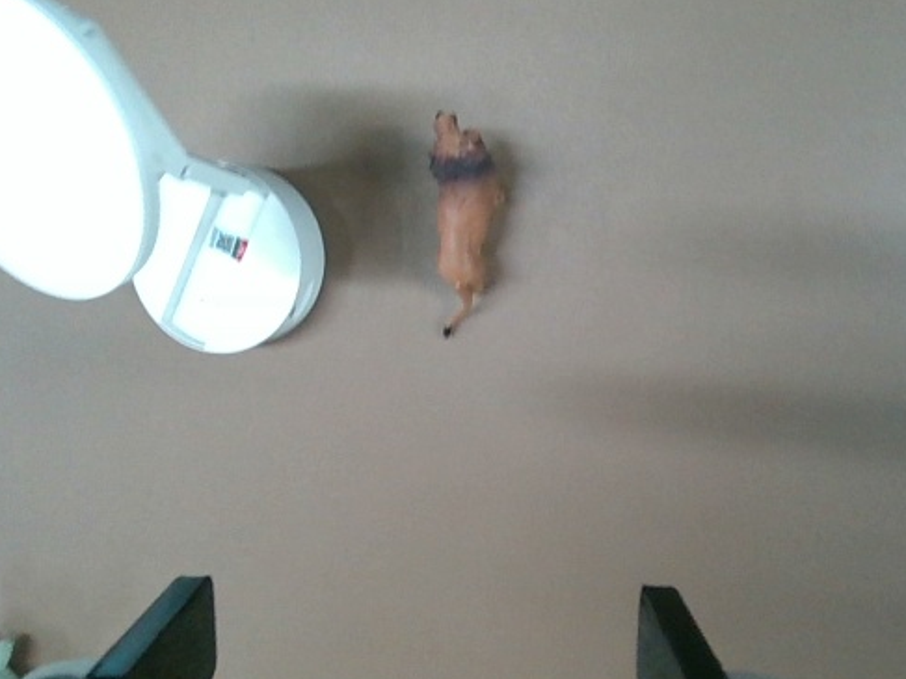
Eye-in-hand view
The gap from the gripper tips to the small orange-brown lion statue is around 257 millimetres.
